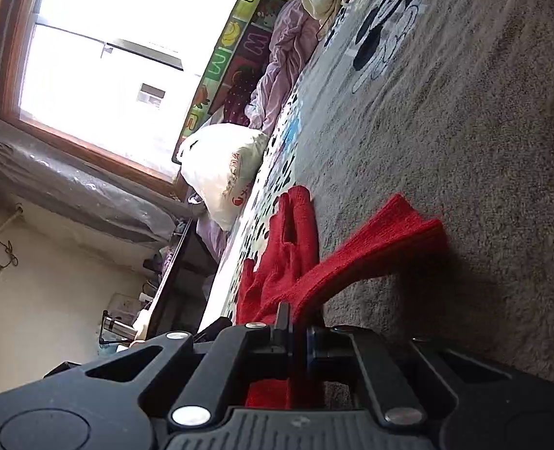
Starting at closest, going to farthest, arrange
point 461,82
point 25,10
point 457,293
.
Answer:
1. point 457,293
2. point 461,82
3. point 25,10

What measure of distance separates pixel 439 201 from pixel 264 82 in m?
1.27

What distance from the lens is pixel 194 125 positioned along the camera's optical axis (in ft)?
5.88

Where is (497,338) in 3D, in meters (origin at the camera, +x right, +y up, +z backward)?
(0.065, -0.034, -0.089)

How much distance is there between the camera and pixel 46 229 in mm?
2260

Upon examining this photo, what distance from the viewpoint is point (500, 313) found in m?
0.09

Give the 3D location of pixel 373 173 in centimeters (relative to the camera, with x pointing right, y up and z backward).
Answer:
(6.3, 3.4, -22.9)

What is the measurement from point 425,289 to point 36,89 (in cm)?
249.7

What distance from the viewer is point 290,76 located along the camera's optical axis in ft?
4.02

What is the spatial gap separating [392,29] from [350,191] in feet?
0.64

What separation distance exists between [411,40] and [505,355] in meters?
0.26

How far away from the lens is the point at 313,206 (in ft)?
1.12

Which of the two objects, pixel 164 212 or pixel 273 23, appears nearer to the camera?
pixel 273 23

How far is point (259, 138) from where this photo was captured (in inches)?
47.64

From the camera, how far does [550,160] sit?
88 millimetres

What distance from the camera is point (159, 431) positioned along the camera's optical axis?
0.06m

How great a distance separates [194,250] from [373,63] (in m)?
2.04

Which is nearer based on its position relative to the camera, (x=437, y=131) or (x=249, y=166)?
(x=437, y=131)

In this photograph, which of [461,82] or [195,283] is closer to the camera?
[461,82]

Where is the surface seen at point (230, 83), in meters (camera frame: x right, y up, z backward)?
(-0.235, 0.696, -1.683)

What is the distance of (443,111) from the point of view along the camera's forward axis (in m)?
0.17

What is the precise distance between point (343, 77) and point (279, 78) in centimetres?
87.7

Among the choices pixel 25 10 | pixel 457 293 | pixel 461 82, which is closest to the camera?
pixel 457 293
